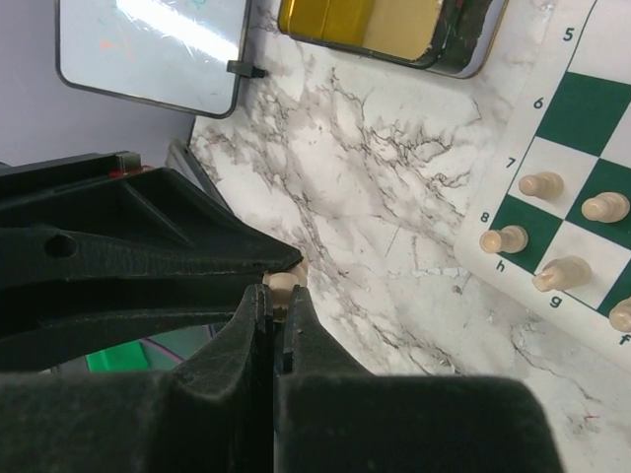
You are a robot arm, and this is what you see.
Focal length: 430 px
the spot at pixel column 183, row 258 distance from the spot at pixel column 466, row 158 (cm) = 21.5
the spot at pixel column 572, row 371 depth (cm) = 24.7
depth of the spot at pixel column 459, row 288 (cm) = 30.1
